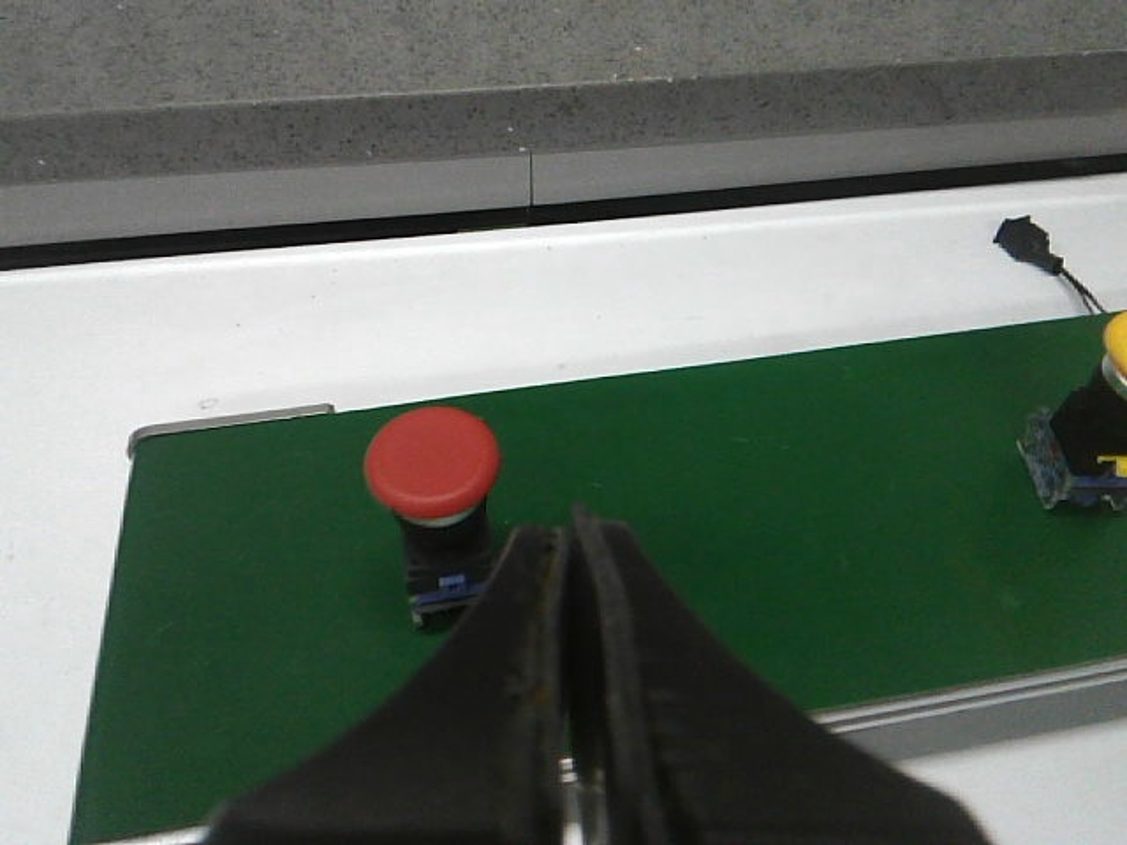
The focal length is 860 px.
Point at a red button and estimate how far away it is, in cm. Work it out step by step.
Position in the image: (432, 462)
Edge pixels: (365, 462), (499, 462)
Size in pixels = 499 - 365 = 134 px
Actual size ≈ 3.7 cm
Depth = focal length × actual size / size in pixels = 860 × 3.7 / 134 = 23.7 cm
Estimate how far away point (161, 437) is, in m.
0.340
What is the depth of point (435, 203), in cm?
52.1
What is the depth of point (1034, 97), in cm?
50.4
